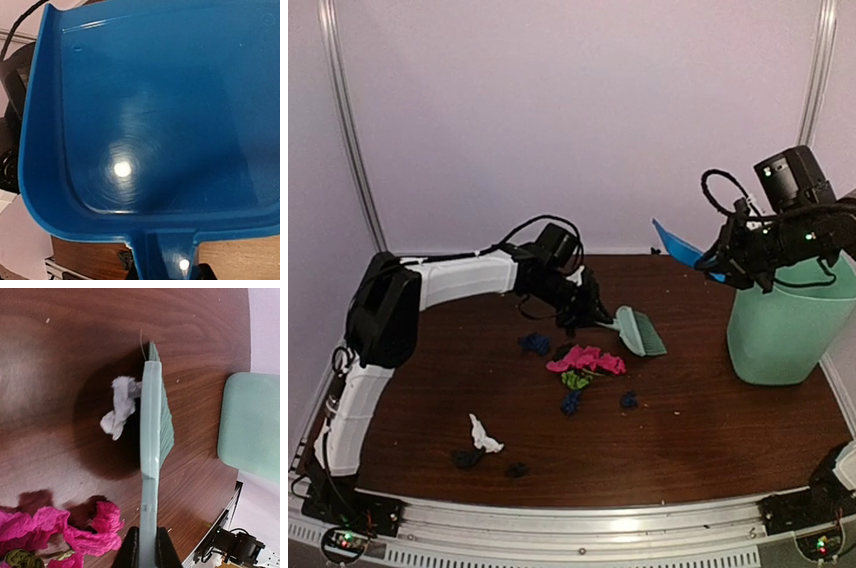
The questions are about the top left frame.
- For the surface at [149, 176] and the surface at [9, 140], which is farther from the camera?
- Depth comparison of the surface at [149, 176] and the surface at [9, 140]: the farther is the surface at [9, 140].
- Calculate the distance from the surface at [9, 140] to the dustpan at [177, 95]. Report lengths in cm.
- The actual distance between the surface at [9, 140] and the dustpan at [177, 95] is close to 24.7 cm.
- Which is closer to where the photo was taken from, the surface at [191, 78] or the surface at [155, 225]?
- Measured from the camera, the closer of the surface at [191, 78] and the surface at [155, 225] is the surface at [155, 225].
